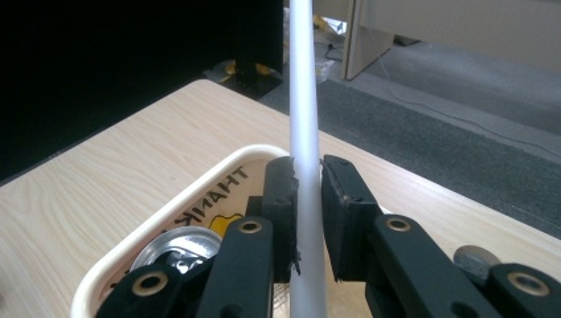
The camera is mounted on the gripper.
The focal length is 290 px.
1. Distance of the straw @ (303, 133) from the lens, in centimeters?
Looks like 11.3 cm.
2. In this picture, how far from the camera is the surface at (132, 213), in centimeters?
It's roughly 36.1 cm from the lens.
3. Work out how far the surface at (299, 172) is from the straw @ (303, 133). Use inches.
~0.7 in
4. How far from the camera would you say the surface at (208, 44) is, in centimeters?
Roughly 137.7 cm from the viewpoint.
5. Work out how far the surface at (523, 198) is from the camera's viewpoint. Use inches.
Looks like 43.7 in.
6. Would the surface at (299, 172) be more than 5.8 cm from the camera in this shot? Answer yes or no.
Yes
